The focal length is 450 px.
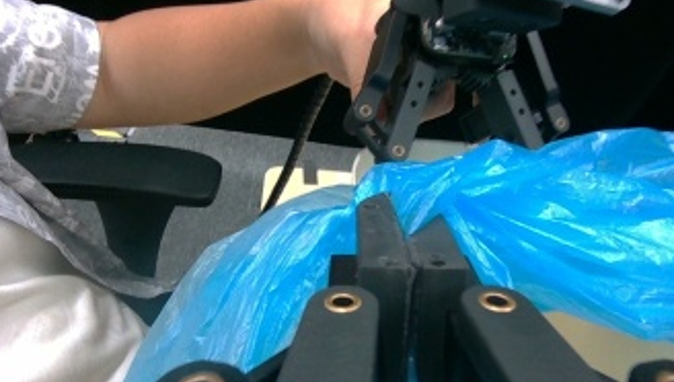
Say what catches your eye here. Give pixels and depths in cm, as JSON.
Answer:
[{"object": "bag", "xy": [619, 222], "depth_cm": 11.7}, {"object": "chair armrest", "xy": [116, 171], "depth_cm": 54.1}]

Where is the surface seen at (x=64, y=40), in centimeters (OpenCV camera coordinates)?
(-22.1, -12.3, 37.3)

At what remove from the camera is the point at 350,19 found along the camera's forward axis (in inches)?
9.67

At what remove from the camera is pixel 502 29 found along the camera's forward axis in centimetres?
19.6

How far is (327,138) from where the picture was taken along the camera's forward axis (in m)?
1.585

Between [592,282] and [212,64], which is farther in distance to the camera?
[212,64]

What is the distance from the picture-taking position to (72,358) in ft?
1.123

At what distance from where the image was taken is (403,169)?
136 mm

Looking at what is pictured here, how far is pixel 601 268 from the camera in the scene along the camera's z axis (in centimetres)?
11.1

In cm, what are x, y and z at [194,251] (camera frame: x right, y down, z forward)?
(-41.8, 17.9, 132.5)

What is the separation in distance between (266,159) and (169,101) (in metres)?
1.282

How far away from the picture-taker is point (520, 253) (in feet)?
0.374

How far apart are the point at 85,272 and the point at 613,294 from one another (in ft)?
1.417

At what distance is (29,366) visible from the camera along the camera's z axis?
30.9 centimetres

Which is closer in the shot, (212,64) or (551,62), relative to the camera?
(212,64)

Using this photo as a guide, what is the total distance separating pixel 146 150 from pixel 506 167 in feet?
1.753

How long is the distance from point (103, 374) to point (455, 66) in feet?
1.176

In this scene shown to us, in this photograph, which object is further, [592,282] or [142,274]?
[142,274]
